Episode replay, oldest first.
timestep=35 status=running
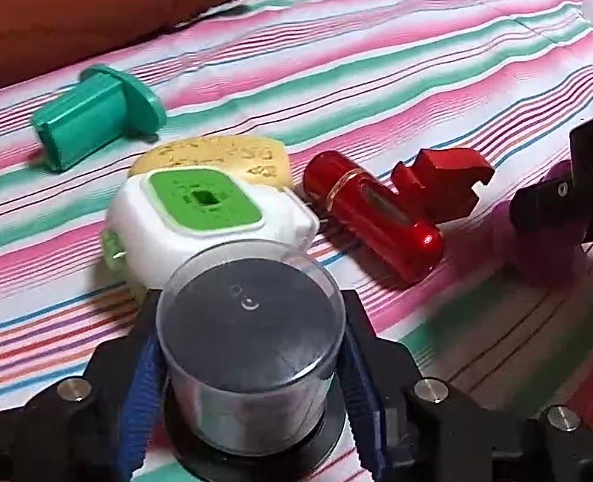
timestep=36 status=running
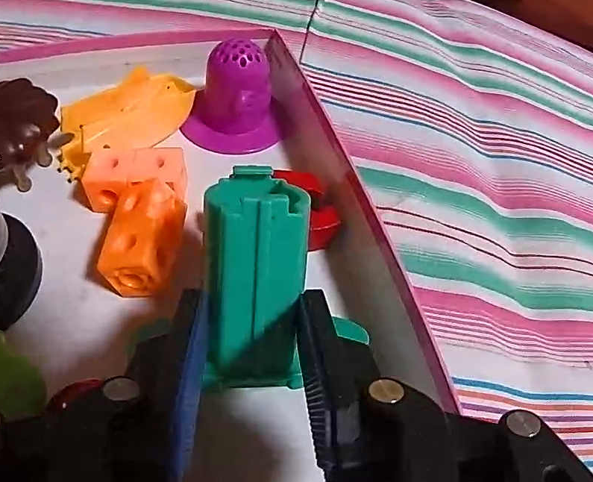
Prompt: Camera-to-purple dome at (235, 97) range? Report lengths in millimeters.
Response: 203

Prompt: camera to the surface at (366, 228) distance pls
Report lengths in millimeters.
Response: 170

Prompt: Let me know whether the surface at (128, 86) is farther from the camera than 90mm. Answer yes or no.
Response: Yes

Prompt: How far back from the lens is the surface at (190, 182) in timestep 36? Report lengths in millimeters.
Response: 200

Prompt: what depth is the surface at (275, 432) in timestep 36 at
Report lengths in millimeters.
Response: 142

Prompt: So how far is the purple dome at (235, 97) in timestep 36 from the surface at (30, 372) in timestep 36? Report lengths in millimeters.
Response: 147

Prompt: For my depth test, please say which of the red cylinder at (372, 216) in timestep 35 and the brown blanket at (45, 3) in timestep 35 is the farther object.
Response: brown blanket

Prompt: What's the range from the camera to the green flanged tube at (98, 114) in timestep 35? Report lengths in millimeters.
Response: 223

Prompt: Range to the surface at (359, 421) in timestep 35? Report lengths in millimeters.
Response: 85

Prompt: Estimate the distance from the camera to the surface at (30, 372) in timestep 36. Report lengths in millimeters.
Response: 114

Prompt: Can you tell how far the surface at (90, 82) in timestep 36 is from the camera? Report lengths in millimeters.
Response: 225

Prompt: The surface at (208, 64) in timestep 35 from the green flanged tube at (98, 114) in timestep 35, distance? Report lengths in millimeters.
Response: 111

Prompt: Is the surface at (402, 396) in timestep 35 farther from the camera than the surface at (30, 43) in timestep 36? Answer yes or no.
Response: No

